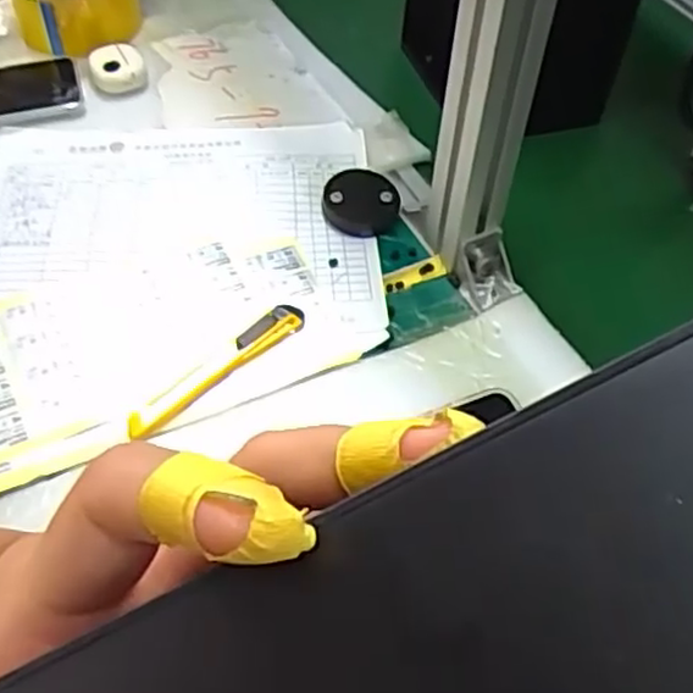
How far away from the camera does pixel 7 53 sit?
76.9 cm

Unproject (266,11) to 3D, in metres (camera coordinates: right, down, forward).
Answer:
(-0.079, -0.333, 0.818)

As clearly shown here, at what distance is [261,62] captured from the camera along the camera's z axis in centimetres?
76.3

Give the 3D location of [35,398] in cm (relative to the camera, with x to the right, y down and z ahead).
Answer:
(-19.8, 3.3, 54.2)

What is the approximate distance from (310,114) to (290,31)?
142mm

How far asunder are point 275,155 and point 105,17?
0.780 ft

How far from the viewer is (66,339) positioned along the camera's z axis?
0.565 meters

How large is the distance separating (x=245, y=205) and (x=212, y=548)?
0.561 meters

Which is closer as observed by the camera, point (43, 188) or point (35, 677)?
point (35, 677)

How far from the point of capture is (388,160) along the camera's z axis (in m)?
0.706

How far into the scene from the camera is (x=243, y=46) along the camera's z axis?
0.781 m

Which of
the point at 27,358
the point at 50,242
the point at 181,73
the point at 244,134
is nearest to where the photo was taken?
the point at 27,358

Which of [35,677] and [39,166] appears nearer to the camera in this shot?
[35,677]

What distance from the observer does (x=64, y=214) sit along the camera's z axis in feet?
2.099

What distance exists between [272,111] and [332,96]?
0.181ft

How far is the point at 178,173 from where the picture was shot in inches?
26.55

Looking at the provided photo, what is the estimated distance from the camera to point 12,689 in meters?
0.127

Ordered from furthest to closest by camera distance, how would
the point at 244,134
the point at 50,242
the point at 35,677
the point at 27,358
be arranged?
the point at 244,134 → the point at 50,242 → the point at 27,358 → the point at 35,677

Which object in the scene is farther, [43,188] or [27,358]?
[43,188]

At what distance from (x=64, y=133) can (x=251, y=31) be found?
8.58 inches

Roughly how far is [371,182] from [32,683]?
0.563 m

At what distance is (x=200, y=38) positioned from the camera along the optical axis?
793mm

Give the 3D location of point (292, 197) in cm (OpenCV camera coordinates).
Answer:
(-4.3, -11.8, 65.4)
